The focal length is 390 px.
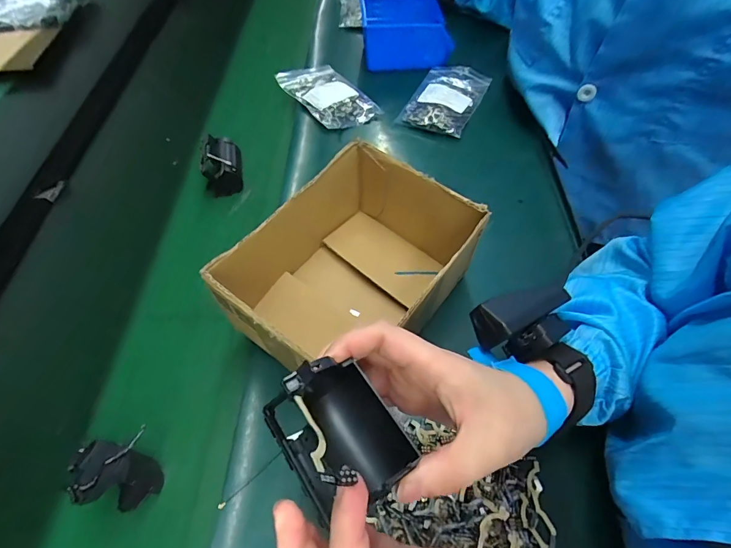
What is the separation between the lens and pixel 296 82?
23.59 inches

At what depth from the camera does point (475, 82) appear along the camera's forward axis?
59.6 centimetres

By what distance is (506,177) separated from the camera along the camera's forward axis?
20.13 inches

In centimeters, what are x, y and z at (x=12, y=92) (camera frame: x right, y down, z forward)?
(-63.4, -32.6, 70.5)

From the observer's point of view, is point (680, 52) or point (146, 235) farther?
point (146, 235)

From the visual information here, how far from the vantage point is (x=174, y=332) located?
0.390 metres

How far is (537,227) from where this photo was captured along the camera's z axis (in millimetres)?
461

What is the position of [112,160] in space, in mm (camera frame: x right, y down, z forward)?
(-397, -179, 613)

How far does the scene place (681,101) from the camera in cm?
42.3

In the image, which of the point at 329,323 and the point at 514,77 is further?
the point at 514,77

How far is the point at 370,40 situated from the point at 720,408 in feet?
2.110

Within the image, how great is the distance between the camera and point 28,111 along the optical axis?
0.731 meters

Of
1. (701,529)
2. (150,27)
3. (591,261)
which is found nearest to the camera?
(701,529)

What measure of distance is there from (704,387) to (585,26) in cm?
39.8

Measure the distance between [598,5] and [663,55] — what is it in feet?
0.281

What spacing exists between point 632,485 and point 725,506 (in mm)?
44

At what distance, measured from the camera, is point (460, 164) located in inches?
20.77

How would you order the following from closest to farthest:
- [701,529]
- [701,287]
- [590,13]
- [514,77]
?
[701,529] < [701,287] < [590,13] < [514,77]

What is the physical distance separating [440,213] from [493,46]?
47.5 cm

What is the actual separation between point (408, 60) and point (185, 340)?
1.863 ft

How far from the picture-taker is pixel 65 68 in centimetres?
79.7

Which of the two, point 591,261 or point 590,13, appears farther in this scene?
point 590,13

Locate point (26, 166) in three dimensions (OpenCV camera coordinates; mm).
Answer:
(-646, -205, 744)
